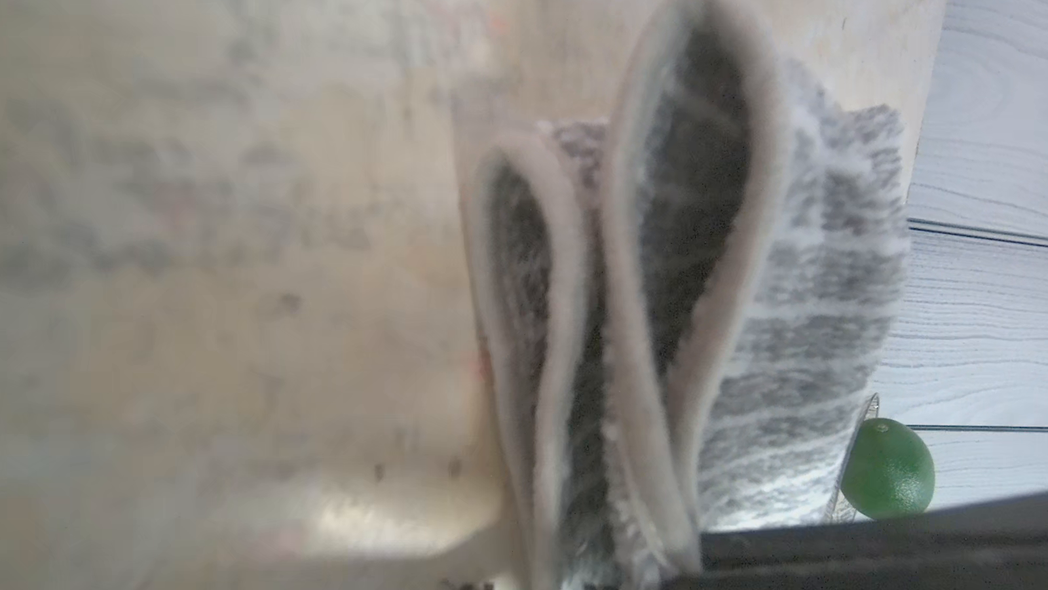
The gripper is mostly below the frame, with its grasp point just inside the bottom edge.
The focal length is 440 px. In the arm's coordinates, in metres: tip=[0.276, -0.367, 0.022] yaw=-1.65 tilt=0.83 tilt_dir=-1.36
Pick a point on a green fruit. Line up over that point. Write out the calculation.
Green fruit: at (887, 478)
Going straight down, the gripper lands at: (516, 581)
Offset right in the picture ≈ 0.334 m
Offset up in the picture ≈ -0.107 m (as if seen from straight overhead; perspective puts the point's pixel above the landing spot)
Picture right, in the arm's axes = (cos(yaw), sin(yaw)) = (cos(-1.65), sin(-1.65)) = (-0.079, -0.997)
Picture up, in the arm's axes = (-sin(yaw), cos(yaw)) = (0.997, -0.079)
Move = offset right * picture right + offset up * picture up = 0.334 * (-0.079, -0.997) + (-0.107) * (0.997, -0.079) = (-0.133, -0.325) m
New position = tip + move = (0.276, -0.367) + (-0.133, -0.325) = (0.143, -0.692) m
Distance to move = sqrt((-0.133)^2 + (-0.325)^2) = 0.351 m
Already lined up (within 0.02 m)? 0.351 >= 0.02, so no
